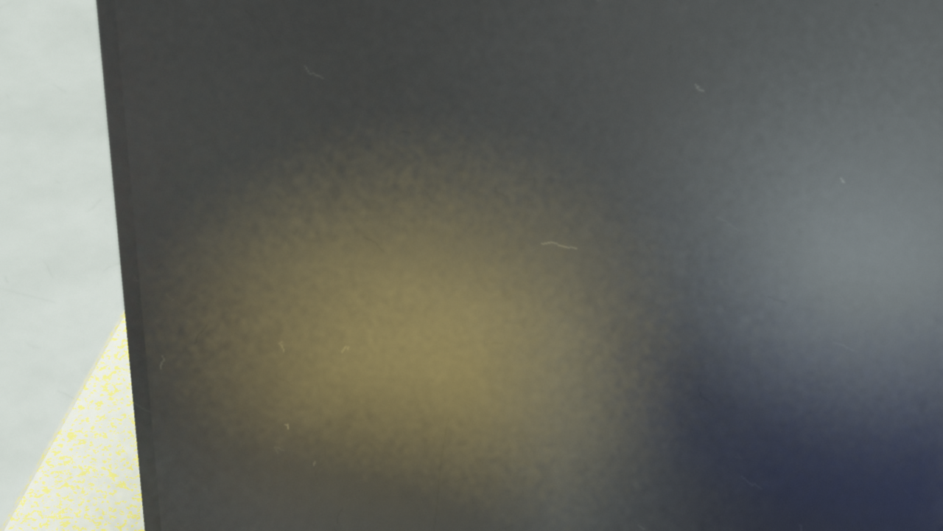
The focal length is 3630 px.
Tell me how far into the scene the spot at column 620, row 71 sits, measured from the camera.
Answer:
47.6 cm
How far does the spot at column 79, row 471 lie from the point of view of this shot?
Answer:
84.7 cm
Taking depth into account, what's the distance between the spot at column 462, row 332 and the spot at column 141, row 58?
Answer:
6.0 cm
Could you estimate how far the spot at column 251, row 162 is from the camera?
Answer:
51.3 cm
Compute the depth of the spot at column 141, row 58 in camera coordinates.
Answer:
50.9 cm
